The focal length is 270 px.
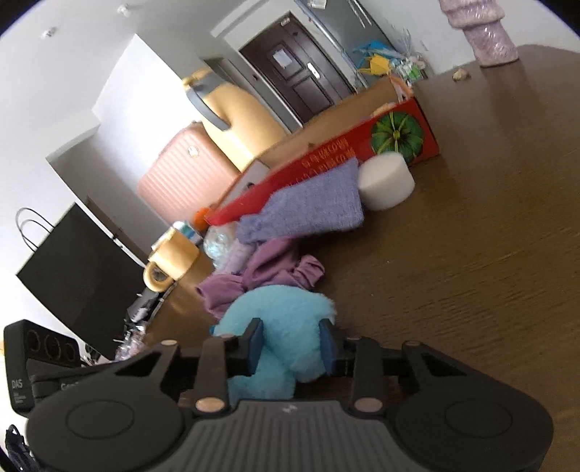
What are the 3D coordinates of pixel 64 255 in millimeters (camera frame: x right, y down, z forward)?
(-543, -14, 479)

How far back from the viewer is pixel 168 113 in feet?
8.300

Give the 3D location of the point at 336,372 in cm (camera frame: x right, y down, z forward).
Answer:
(1.8, 4.4, 9.9)

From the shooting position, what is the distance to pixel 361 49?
6.334 feet

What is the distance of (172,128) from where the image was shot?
265.5 cm

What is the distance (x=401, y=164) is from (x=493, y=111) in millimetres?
178

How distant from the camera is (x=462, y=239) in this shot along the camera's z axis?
0.158 metres

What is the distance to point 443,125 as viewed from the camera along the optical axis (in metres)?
0.281

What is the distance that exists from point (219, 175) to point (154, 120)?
2.830 metres

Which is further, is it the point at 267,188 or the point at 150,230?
the point at 150,230

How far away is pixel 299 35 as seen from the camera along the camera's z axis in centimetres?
333.3

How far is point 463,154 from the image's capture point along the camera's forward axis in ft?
0.701

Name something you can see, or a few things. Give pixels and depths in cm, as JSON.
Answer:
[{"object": "white foam cylinder", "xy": [386, 182], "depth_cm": 22.0}, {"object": "black bag", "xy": [80, 276], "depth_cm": 50.3}]

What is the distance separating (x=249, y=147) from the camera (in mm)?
534

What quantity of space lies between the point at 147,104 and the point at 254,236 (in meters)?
3.278

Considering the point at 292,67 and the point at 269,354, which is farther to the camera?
the point at 292,67

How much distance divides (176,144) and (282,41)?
4.465m

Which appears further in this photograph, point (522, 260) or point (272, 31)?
point (272, 31)
